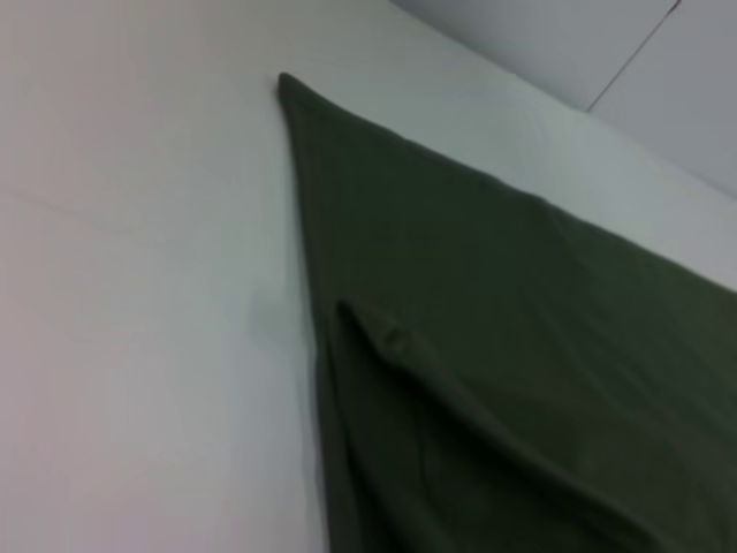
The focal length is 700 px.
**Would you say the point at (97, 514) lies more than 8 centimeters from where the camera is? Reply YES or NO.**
YES

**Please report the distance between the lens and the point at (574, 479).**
32.4 centimeters

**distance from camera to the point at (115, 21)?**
41.6 centimeters

